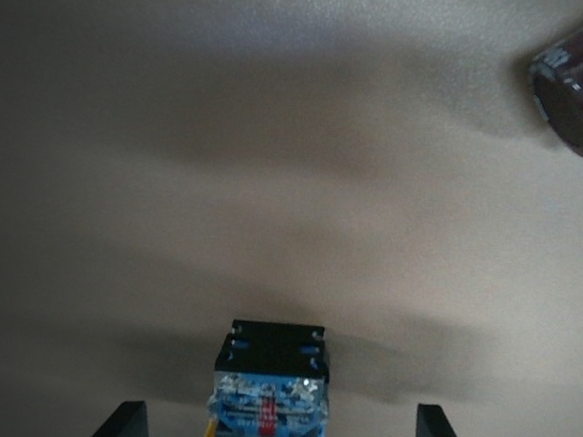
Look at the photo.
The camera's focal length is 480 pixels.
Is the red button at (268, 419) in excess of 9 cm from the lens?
Yes.
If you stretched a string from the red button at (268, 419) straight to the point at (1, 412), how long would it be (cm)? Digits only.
11.5
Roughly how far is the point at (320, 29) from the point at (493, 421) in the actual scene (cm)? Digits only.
15.0
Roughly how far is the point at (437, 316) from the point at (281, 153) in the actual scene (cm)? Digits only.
7.5
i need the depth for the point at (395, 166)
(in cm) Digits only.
14.1
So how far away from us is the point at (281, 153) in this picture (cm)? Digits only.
14.3
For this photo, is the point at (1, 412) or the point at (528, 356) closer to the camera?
point at (528, 356)
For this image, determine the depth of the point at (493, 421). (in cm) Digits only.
17.1
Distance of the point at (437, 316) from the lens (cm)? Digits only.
15.8
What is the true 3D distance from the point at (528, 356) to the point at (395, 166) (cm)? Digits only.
8.4
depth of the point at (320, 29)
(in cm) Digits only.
13.0
